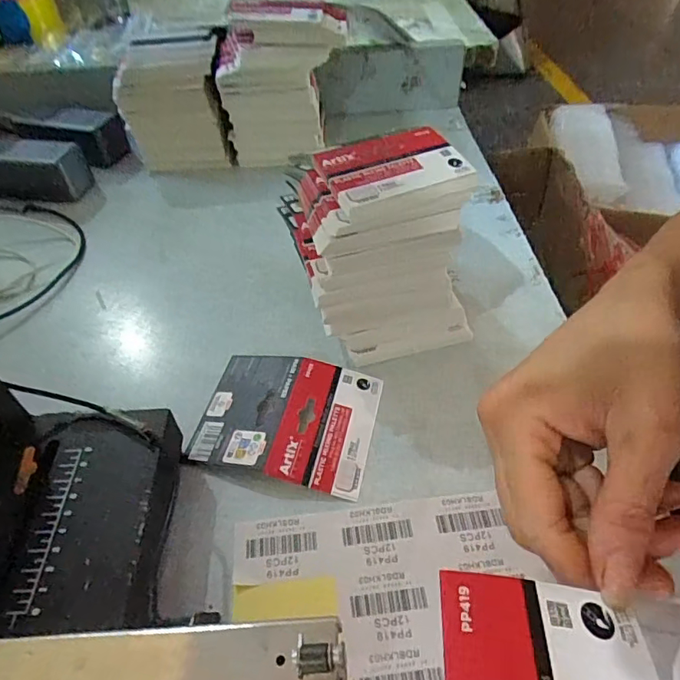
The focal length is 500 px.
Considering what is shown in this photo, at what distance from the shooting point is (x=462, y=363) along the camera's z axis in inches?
16.19

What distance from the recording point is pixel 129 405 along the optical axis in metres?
0.393

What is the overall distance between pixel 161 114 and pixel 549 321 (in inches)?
18.72

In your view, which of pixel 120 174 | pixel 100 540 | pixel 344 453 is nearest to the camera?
pixel 100 540

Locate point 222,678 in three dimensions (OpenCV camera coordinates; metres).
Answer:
(-0.040, 0.116, 0.171)

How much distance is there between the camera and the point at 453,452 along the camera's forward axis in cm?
35.2

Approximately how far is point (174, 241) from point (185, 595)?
363mm

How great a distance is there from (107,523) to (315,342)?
8.16 inches

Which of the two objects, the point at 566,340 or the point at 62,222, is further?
the point at 62,222

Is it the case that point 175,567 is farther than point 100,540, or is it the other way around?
point 175,567

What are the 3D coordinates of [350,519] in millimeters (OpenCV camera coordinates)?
(7, 115, 321)

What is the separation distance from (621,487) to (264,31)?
0.572m

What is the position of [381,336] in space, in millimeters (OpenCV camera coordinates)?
(33, -3, 398)

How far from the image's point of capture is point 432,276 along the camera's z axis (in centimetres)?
37.9

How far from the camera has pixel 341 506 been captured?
0.327 metres

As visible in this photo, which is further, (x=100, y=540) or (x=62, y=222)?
(x=62, y=222)

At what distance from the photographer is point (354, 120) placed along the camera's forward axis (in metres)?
0.718

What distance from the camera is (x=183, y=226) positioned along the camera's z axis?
552 millimetres

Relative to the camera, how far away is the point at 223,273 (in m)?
0.498

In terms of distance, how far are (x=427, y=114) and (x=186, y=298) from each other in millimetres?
467

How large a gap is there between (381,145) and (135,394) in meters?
0.271

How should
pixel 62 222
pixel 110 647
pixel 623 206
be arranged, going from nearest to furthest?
1. pixel 110 647
2. pixel 62 222
3. pixel 623 206

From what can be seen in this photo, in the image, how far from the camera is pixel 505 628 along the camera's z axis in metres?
0.151
